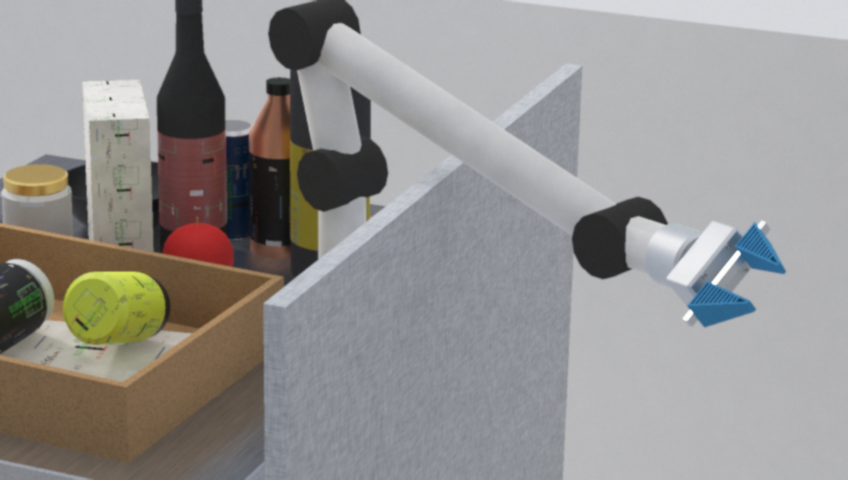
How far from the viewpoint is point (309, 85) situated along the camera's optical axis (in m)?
2.073

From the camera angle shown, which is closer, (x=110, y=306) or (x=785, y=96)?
(x=110, y=306)

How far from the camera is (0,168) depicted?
5292 mm

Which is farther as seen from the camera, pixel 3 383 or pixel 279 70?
pixel 279 70

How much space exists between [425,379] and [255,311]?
0.597 feet

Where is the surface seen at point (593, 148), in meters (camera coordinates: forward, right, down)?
(5.536, 0.447, -0.241)

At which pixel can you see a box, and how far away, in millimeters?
(118, 164), 2200 millimeters

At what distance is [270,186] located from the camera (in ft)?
7.720

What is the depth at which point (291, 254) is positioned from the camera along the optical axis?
2.332 metres

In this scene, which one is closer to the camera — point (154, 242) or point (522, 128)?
point (522, 128)

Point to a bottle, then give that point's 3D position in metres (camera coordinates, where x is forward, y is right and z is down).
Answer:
(271, 174), at (2.348, -0.171, -0.073)

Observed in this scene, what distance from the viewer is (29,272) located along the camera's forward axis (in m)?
2.095

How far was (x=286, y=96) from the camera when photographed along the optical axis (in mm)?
2341

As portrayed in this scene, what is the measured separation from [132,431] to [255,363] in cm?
23.2

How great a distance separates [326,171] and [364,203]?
0.199 ft

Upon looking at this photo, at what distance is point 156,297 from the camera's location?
2.084m

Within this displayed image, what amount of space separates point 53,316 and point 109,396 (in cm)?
34.5

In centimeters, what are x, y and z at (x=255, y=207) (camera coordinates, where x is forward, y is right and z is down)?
(237.4, -19.0, -3.7)

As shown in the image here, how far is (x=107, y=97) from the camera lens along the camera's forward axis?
7.396 ft
